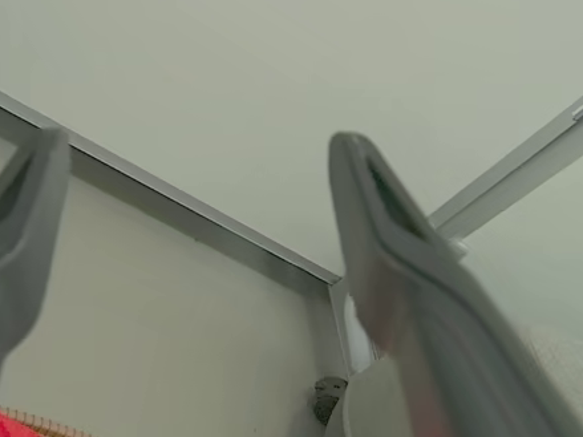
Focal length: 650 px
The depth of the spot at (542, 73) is 79cm.
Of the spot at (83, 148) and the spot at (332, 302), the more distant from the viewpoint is the spot at (332, 302).
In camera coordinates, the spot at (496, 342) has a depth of 8cm.
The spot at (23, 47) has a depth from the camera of 67cm.
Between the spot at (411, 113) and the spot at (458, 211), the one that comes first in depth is the spot at (411, 113).
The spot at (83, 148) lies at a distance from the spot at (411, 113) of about 40cm.
